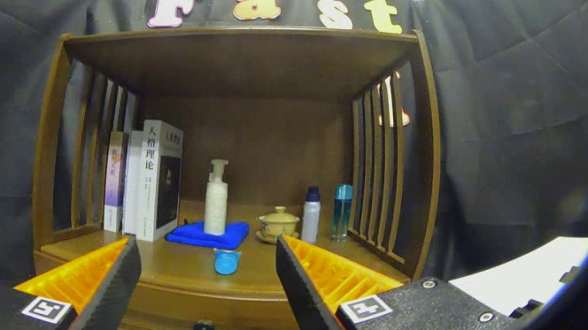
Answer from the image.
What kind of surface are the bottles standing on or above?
A brown wooden shelf

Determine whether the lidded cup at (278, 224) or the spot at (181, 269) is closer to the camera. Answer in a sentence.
In the comparison between the lidded cup at (278, 224) and the spot at (181, 269), the closer to the camera is the spot at (181, 269).

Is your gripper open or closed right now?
My gripper is open.

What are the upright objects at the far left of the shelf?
Books

